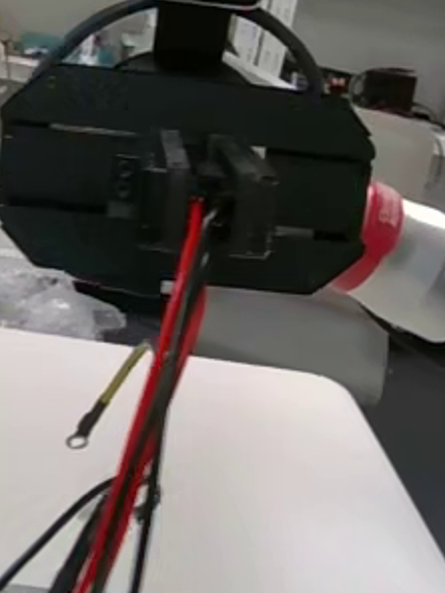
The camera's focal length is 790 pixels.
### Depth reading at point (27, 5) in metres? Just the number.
2.788

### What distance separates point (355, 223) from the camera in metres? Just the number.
0.242

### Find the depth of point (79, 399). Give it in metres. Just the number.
0.893

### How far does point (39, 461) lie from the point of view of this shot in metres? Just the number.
0.767

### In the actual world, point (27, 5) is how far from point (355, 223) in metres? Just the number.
2.860

